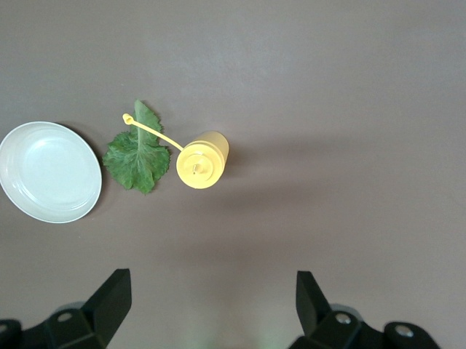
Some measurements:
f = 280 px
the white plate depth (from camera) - 548 mm
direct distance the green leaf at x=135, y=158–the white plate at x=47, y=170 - 184 mm
